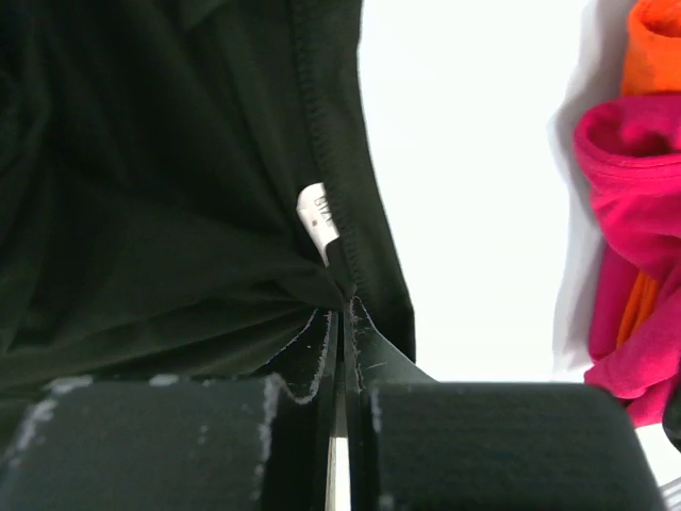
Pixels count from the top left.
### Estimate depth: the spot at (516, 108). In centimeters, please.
~16.9 centimeters

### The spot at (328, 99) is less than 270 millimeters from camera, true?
yes

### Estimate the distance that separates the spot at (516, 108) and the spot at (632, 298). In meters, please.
~0.127 meters

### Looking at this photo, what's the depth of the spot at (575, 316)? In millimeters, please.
~242 millimeters

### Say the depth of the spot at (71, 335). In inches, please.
~5.5 inches

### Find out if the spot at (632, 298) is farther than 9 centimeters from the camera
yes

